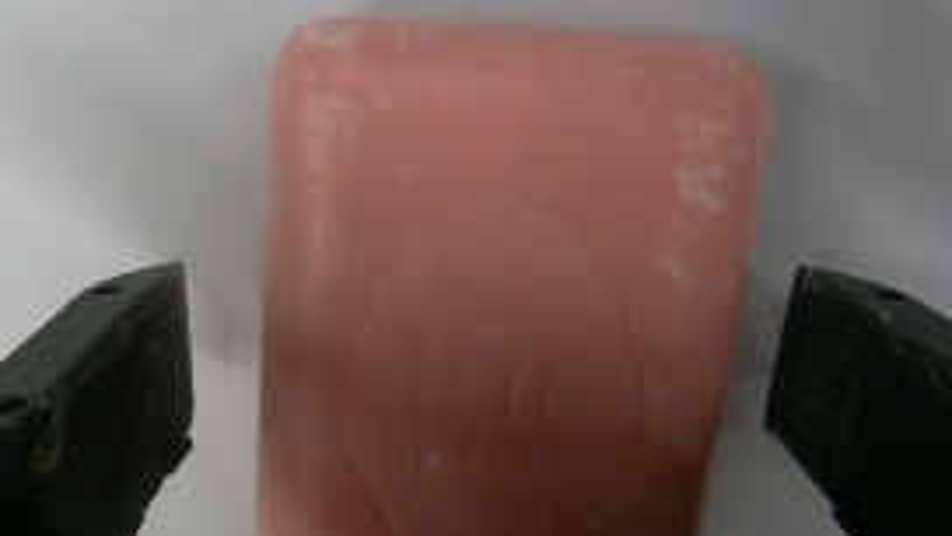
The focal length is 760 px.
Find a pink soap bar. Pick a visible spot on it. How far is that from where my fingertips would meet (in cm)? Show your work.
Where the fingertips would meet: at (465, 320), depth: about 11.2 cm
Pink soap bar: at (505, 331), depth: about 8.0 cm
Forward = object depth - fingertip depth = 8.0 - 11.2 = -3.2 cm
Right of the fingertips: about 0.2 cm
Down from the fingertips: about -0.1 cm
Total distance = sqrt(forward^2 + right^2 + down^2) = sqrt((-3.2)^2 + 0.2^2 + (-0.1)^2) = 3.2 cm
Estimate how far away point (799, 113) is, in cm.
10.3
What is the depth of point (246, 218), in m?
0.112
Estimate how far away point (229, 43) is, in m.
0.107
